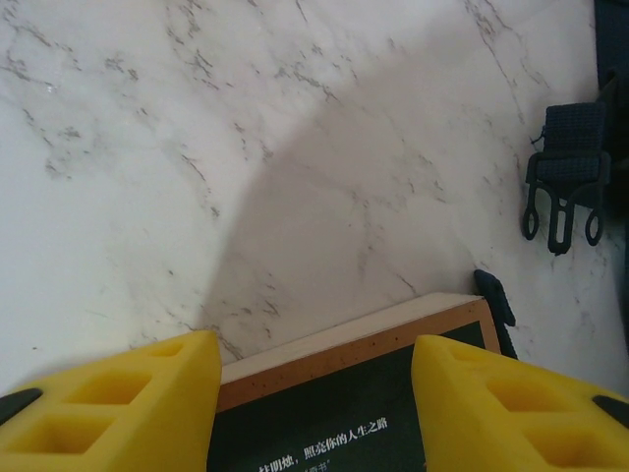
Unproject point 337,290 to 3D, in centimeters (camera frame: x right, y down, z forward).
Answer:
(0.8, 1.8, 12.1)

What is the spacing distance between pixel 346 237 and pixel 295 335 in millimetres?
34

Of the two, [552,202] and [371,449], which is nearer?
[371,449]

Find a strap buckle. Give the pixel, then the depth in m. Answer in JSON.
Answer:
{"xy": [565, 167], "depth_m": 0.145}

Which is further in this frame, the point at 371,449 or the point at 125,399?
the point at 371,449

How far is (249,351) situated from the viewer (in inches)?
4.27

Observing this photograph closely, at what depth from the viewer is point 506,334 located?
12.8 centimetres

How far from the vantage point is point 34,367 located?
0.088m

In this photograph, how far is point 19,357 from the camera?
0.087 m

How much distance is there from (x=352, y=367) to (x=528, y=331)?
0.093 metres

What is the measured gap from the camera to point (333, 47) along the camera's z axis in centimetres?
12.6

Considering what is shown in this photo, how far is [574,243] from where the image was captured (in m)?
0.168

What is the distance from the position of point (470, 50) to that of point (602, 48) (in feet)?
0.284

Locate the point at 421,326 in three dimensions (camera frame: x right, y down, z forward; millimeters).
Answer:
(30, 25, 105)

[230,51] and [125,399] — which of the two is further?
[230,51]

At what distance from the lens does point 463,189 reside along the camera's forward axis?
0.473ft

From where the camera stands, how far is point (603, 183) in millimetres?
140

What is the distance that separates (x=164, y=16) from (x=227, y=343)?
0.302ft
